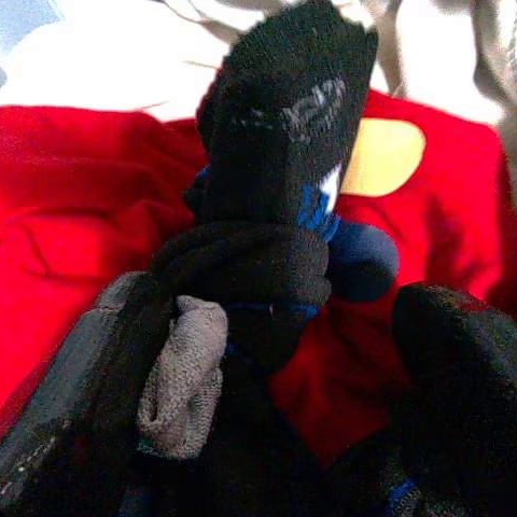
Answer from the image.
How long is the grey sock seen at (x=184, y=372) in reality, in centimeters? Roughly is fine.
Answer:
~3 centimeters
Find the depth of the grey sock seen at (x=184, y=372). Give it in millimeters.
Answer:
~84 millimeters
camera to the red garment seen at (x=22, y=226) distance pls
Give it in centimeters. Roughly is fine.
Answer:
~12 centimeters
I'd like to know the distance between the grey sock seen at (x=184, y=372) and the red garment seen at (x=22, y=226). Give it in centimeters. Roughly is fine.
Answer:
~7 centimeters
